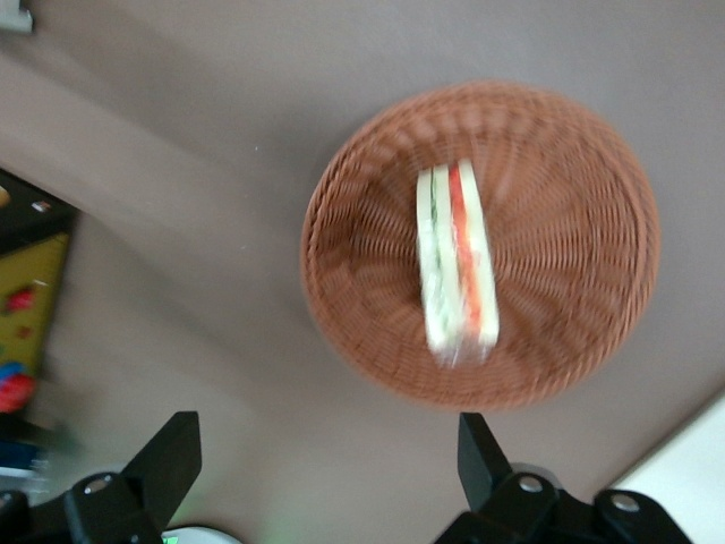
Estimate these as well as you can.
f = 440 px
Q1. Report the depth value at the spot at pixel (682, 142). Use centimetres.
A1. I'd estimate 36.4 cm.

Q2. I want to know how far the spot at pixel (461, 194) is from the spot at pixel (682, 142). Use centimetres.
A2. Somewhere around 19.4 cm.

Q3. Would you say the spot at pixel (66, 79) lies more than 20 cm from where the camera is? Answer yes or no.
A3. yes

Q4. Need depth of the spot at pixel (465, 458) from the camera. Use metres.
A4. The spot at pixel (465, 458) sits about 0.137 m away.

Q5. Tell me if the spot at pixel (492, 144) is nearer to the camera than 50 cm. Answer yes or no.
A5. yes

